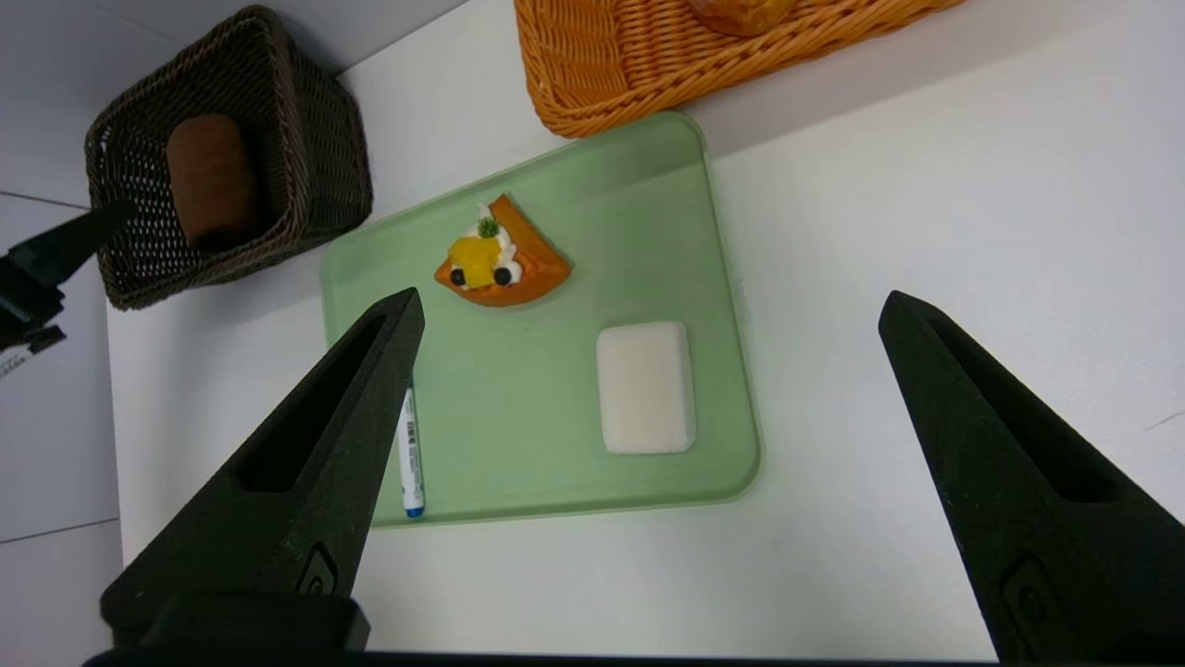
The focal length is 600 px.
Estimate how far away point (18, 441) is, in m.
0.69
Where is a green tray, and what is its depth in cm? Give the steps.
Position in the image: (615, 193)
Edge pixels: (501, 172), (566, 512)
Span in pixels = √((566 - 501)² + (512 - 172)²) = 346 px
Physical span ≈ 27.1 cm
Depth = focal length · physical span / span in pixels = 600 · 27.1 / 346 = 47.0 cm
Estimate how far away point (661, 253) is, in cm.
42.2
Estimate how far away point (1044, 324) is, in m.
0.32
